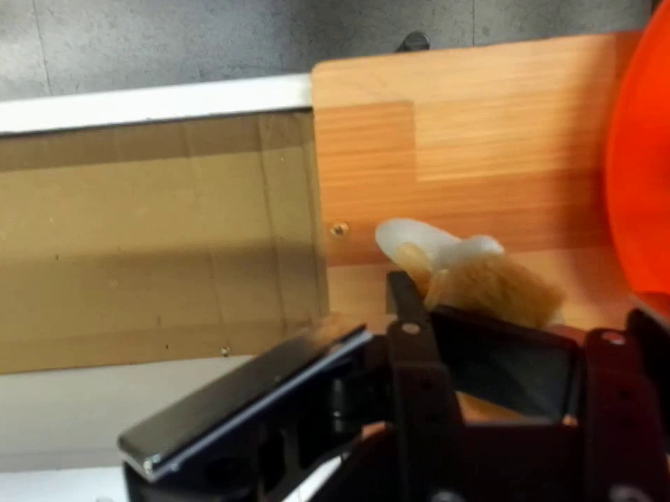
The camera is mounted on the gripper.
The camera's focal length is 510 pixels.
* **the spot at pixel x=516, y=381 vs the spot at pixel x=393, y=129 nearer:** spot at pixel x=516, y=381
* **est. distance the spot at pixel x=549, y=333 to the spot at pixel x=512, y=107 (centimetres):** 9.6
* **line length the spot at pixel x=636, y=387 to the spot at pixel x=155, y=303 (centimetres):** 29.1
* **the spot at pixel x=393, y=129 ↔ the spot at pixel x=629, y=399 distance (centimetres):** 12.5
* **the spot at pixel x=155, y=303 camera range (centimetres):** 33.3
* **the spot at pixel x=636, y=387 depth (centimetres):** 10.1
